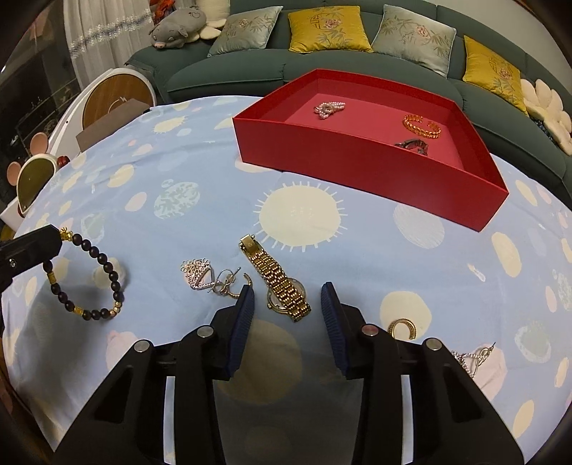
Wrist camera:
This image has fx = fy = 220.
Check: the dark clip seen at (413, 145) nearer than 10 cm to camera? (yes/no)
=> no
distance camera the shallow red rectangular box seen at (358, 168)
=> 15.8 cm
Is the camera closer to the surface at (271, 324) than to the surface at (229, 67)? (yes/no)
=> yes
